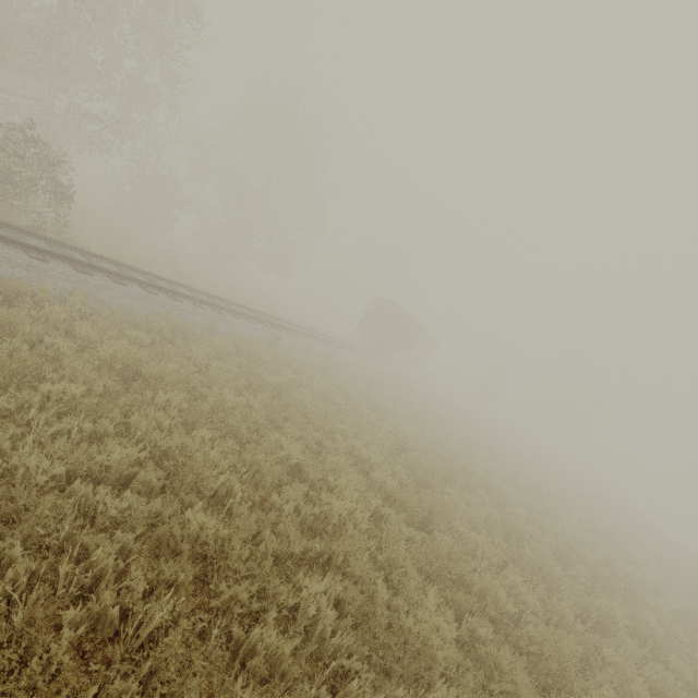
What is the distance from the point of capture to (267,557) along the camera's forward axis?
14.4 feet

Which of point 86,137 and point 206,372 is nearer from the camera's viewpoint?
point 206,372

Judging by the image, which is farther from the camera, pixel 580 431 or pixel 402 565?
pixel 580 431

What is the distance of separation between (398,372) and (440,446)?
17.3m

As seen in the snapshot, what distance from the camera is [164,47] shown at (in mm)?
18391

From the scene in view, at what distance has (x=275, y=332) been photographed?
16.8 m

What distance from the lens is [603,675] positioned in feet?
17.9

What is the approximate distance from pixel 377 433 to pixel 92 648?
864 centimetres

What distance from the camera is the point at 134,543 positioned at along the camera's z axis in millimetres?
3920

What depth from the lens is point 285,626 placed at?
3.96 m

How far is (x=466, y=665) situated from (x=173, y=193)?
31424 mm

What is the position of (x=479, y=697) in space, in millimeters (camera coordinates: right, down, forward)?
(1672, 4470, 4477)

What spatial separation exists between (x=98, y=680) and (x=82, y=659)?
0.21m

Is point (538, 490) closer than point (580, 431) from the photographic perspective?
Yes

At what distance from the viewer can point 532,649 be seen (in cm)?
516

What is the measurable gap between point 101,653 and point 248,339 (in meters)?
11.0

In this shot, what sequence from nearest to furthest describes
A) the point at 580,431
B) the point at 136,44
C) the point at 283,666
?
the point at 283,666, the point at 136,44, the point at 580,431

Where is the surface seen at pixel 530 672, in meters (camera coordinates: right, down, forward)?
(2.67, 4.76, 5.14)

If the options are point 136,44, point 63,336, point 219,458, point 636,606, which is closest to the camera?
point 219,458

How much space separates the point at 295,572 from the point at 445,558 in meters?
2.95

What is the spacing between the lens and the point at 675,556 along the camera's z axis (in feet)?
65.5
